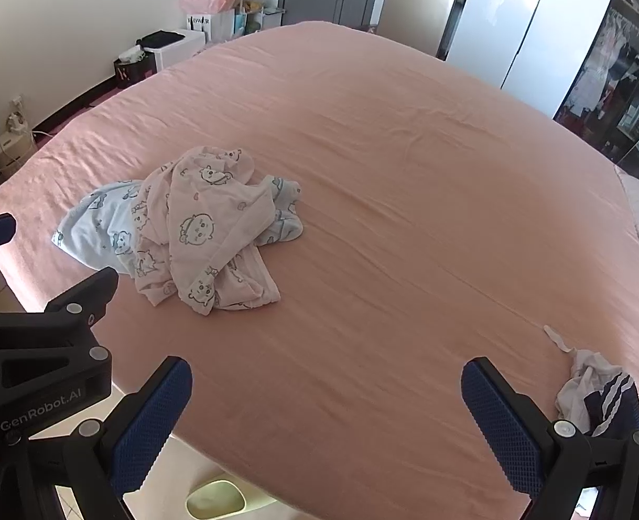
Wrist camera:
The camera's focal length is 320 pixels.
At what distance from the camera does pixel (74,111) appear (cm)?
143.6
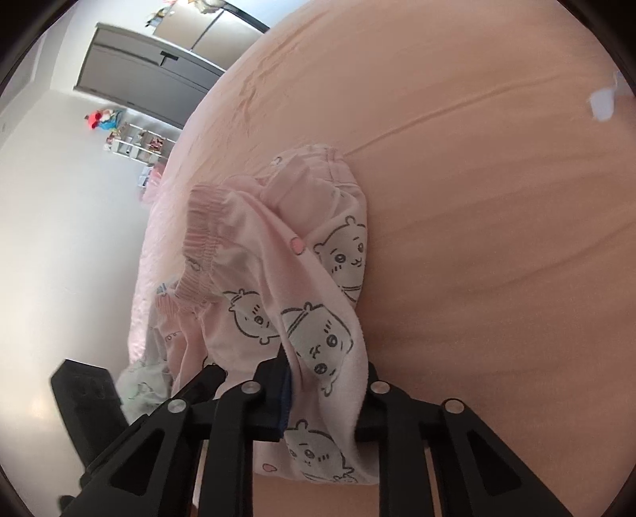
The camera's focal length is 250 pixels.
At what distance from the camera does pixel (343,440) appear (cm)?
6.8
